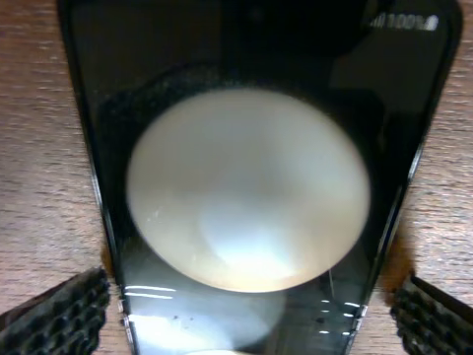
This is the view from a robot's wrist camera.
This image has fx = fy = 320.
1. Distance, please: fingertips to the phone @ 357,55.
6.9 cm.
